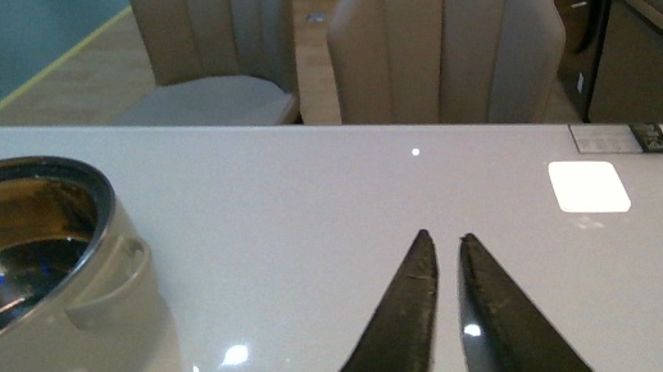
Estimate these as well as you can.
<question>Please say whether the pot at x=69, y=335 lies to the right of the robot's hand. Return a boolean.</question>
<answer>false</answer>
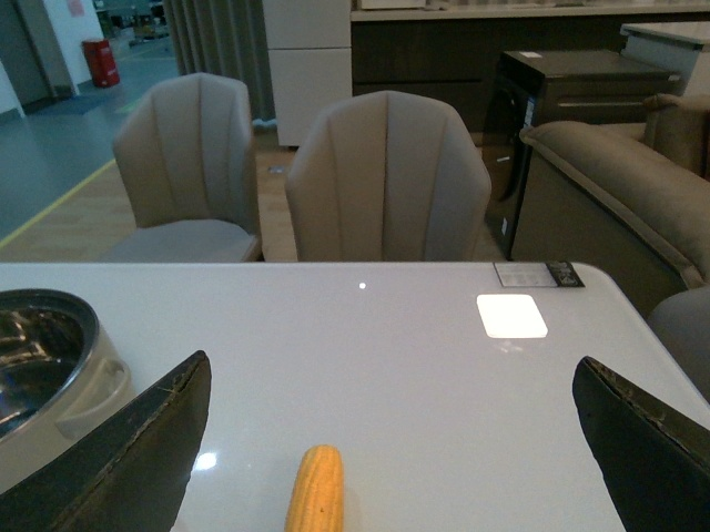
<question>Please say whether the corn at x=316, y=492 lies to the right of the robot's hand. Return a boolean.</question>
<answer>false</answer>
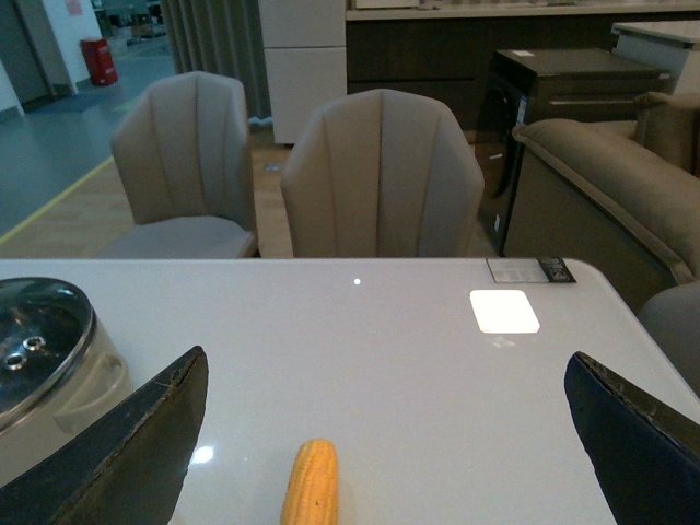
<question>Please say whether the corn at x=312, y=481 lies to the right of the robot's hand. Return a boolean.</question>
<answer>false</answer>
